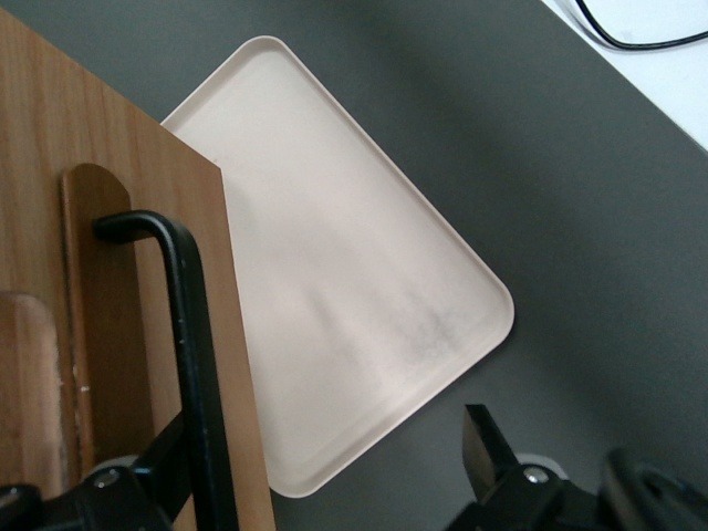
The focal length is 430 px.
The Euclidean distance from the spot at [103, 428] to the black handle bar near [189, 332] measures 0.04 m.
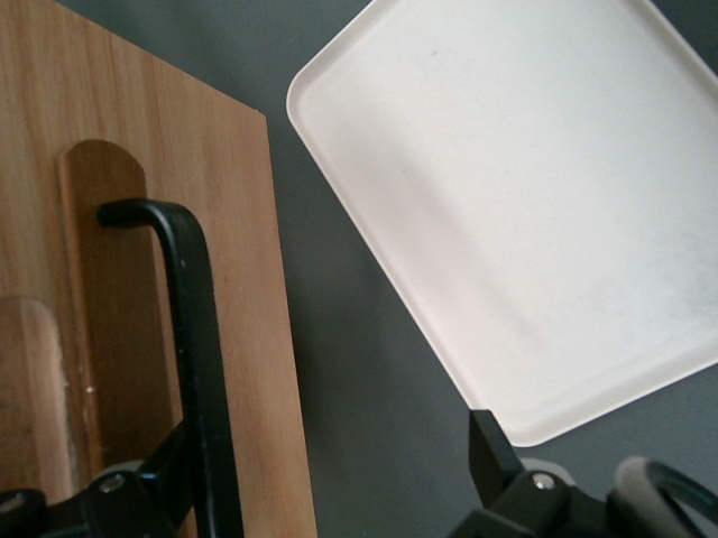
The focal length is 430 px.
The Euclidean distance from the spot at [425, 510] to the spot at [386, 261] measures 0.23 m.
